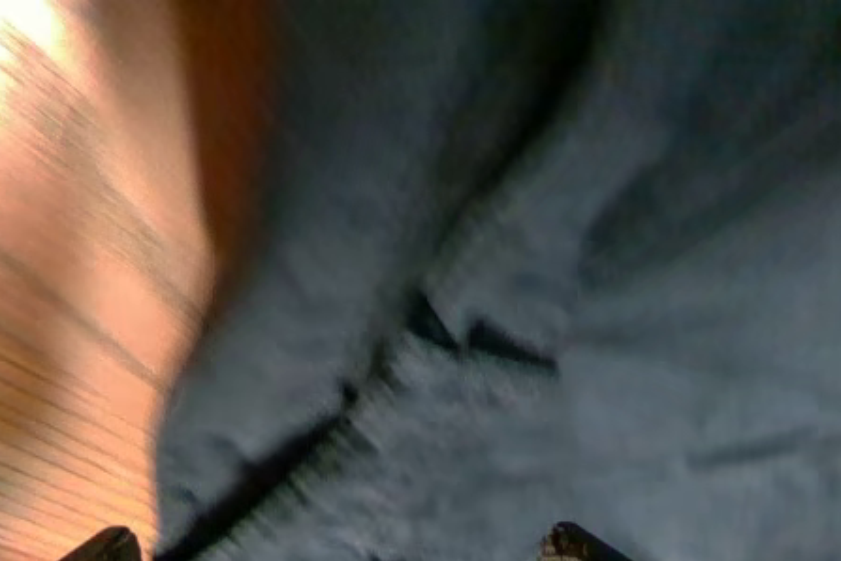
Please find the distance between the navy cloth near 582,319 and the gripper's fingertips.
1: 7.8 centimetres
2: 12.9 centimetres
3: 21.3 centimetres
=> 1: 7.8 centimetres
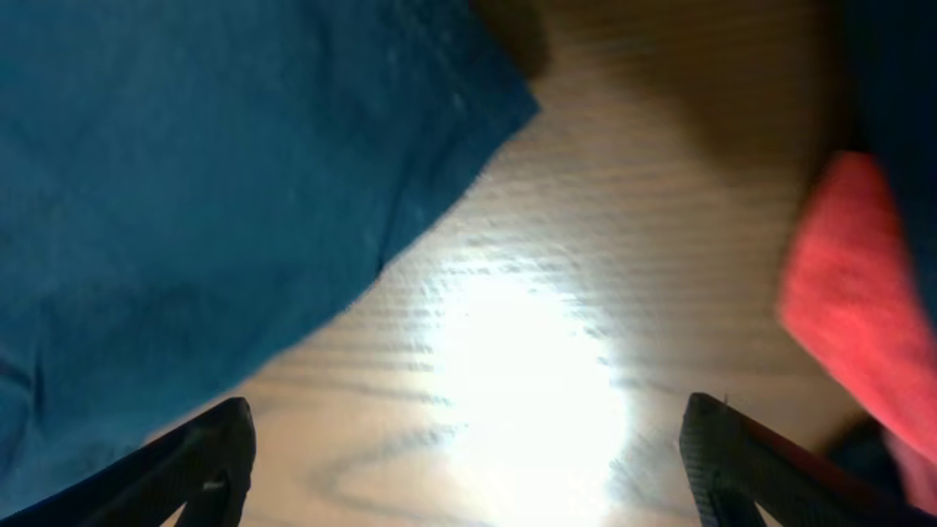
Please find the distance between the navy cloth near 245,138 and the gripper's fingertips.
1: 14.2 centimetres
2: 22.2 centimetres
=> 1: 14.2 centimetres
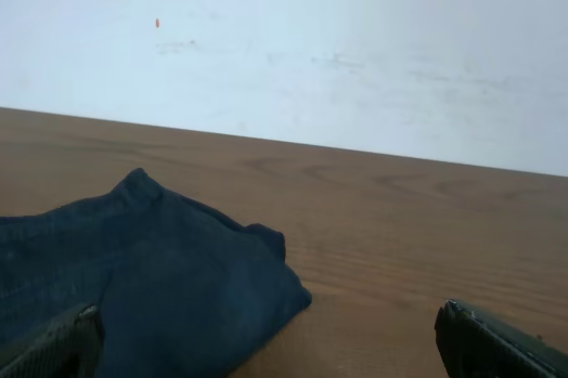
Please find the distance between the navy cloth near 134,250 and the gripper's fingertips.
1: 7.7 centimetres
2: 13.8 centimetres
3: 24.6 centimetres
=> 3: 24.6 centimetres
